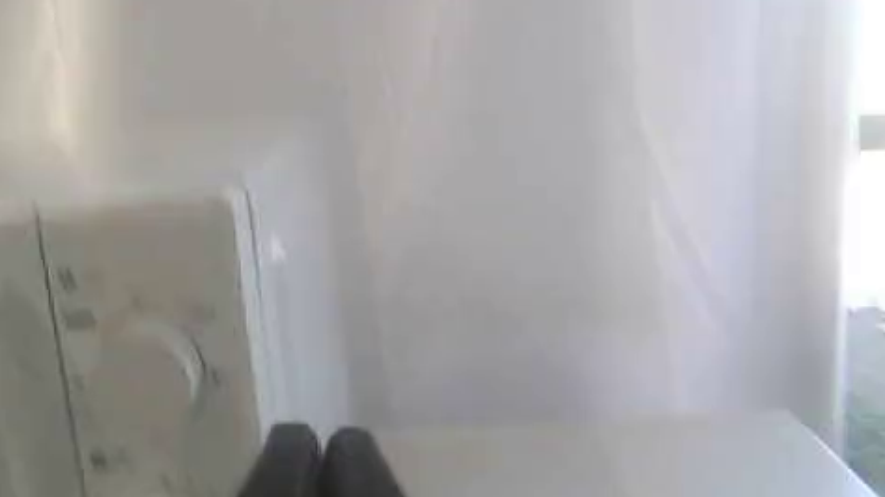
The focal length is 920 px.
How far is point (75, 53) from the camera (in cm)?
79.5
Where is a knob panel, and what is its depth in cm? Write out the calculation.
Location: (140, 253)
Edge pixels: (74, 422), (256, 400)
Apparent span = √((256 − 74)² + (422 − 400)²) = 183 px
Real span ≈ 7.7 cm
Depth = focal length × real span / apparent span = 920 × 7.7 / 183 = 38.7 cm
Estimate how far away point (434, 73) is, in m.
0.763
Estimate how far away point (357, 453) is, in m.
0.107
